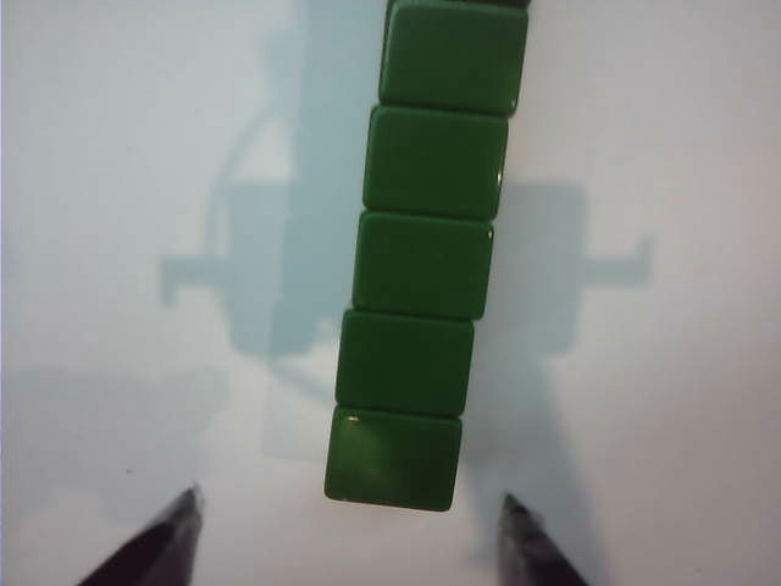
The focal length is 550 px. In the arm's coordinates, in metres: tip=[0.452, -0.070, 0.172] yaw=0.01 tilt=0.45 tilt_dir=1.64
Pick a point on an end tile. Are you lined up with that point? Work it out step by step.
End tile: at (393, 458)
Where the gripper would land: (379, 393)
Error right in the picture ≈ 0.005 m
Error up in the picture ≈ -0.022 m
Picture right, in the arm's axes = (cos(yaw), sin(yaw)) = (cos(0.01), sin(0.01)) = (1.000, 0.010)
Picture up, in the arm's axes = (-sin(yaw), cos(yaw)) = (-0.010, 1.000)
Move = error right × picture right + error up × picture up = 0.005 × (1.000, 0.010) + (-0.022) × (-0.010, 1.000) = (0.005, -0.022) m
Target = tip + move = (0.452, -0.070) + (0.005, -0.022) = (0.457, -0.092) m
Length of the move = √(0.005² + (-0.022)²) = 0.023 m
Lined up (within 0.02 m)? 0.023 ≥ 0.02, so no
